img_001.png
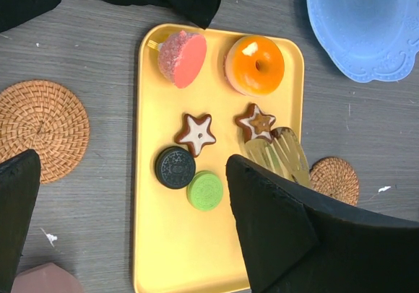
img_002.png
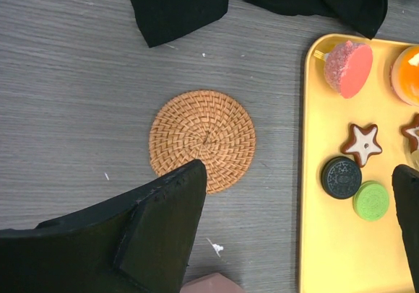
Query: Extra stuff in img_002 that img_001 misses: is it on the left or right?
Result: left
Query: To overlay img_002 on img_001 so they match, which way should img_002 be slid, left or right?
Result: left
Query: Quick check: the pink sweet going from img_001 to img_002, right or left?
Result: right
